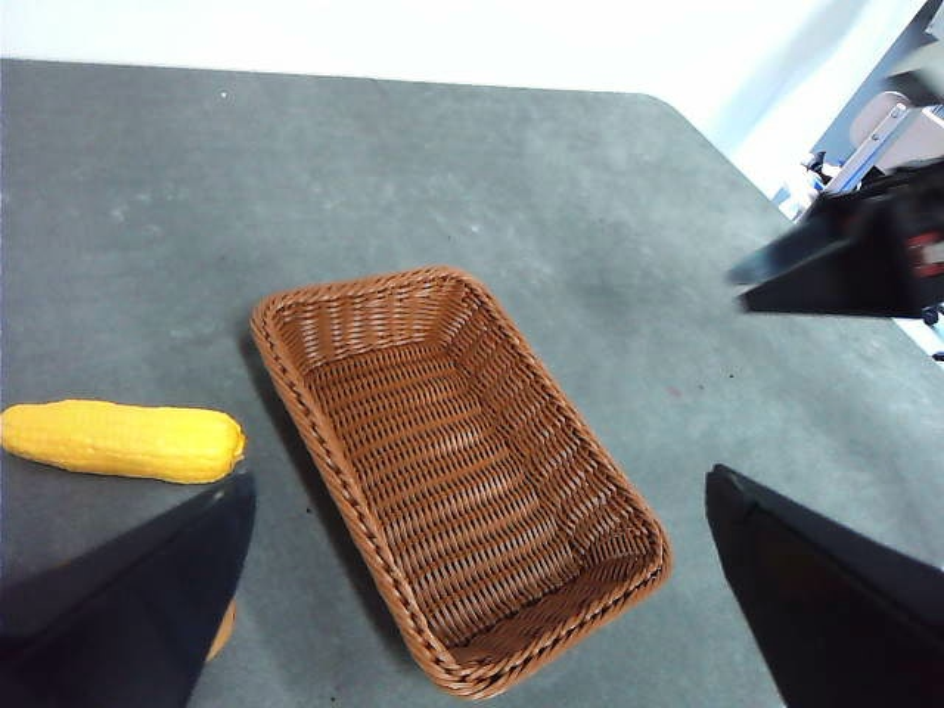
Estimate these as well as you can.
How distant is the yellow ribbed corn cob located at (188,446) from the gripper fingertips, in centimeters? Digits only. 32.5
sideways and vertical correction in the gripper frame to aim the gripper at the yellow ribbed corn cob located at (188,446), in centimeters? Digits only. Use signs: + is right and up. (-17.7, -12.1)
